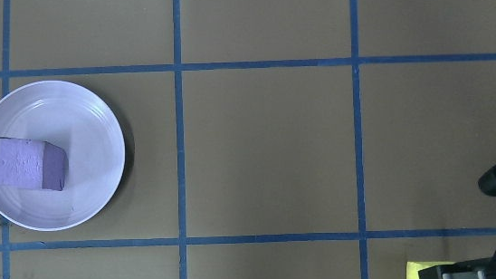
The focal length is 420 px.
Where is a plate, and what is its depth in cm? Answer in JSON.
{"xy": [56, 112], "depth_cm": 57.4}
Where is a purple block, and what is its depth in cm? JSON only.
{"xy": [28, 163], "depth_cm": 50.7}
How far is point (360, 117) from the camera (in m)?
0.57
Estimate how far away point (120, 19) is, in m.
0.58
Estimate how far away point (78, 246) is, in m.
0.56
